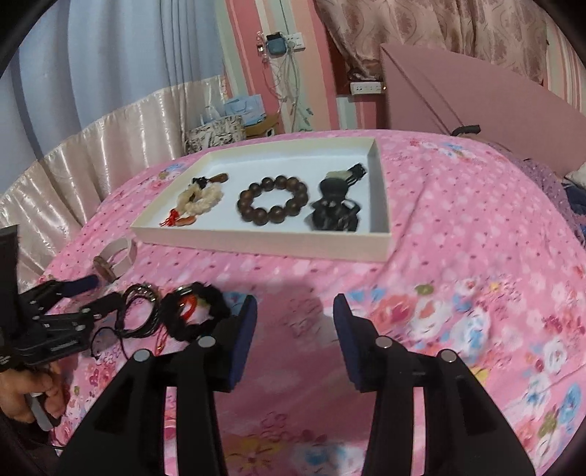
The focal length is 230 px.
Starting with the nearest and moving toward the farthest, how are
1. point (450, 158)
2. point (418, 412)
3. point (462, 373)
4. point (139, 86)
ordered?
point (462, 373)
point (418, 412)
point (450, 158)
point (139, 86)

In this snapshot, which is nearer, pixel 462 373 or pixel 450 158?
pixel 462 373

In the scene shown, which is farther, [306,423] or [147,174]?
[147,174]

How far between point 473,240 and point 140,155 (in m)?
0.774

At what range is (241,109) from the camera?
94.3 cm

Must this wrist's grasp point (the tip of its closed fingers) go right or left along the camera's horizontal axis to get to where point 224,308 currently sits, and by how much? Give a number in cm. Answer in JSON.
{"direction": "left", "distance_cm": 5.7}

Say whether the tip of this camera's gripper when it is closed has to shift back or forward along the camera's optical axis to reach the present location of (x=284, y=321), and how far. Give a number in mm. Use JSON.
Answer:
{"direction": "forward", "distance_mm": 33}

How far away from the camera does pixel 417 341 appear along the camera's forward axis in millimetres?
127

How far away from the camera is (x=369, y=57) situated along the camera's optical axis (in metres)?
0.716

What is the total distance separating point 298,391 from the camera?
12.0 cm

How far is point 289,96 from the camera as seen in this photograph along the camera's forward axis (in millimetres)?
914

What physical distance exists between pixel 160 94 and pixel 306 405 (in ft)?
2.522

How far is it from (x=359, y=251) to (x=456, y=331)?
0.105 metres

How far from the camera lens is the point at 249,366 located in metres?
0.138

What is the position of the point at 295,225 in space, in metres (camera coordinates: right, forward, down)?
(0.002, 0.244, -0.017)

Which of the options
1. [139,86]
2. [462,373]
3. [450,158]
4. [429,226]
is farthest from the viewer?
[139,86]

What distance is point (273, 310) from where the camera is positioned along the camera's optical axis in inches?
6.71

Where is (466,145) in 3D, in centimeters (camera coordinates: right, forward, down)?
(34.8, 32.5, -19.2)

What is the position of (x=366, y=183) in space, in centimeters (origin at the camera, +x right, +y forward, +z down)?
(9.6, 28.3, -7.6)

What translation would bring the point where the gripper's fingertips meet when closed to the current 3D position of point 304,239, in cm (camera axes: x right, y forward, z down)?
(0.8, 6.9, -3.8)

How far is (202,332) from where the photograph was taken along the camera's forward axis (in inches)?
5.98

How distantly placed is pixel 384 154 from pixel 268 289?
289mm

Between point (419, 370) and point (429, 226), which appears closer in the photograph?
point (419, 370)

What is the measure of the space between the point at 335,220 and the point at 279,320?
0.340ft

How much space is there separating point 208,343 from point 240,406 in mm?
80

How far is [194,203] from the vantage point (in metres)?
0.297

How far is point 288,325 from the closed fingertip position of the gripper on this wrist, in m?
0.039
